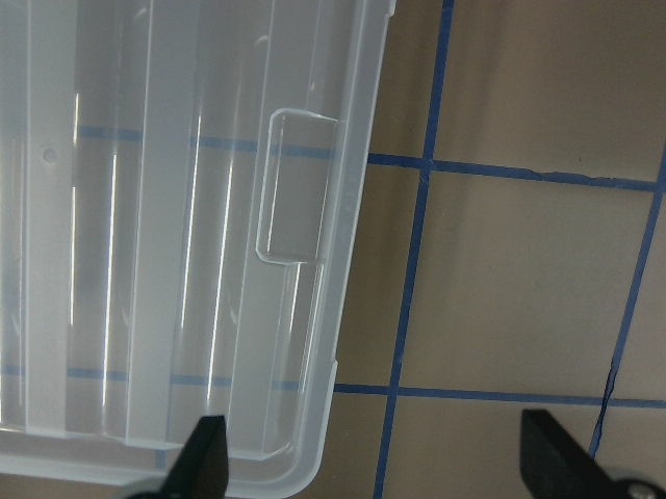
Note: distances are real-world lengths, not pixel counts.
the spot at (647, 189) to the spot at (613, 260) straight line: 7.7cm.
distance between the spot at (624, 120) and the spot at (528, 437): 42.8cm.
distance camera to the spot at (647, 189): 48.0cm.
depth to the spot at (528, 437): 14.0cm.
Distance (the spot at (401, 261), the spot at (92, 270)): 29.8cm.
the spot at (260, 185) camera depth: 45.2cm.
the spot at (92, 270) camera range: 45.9cm.
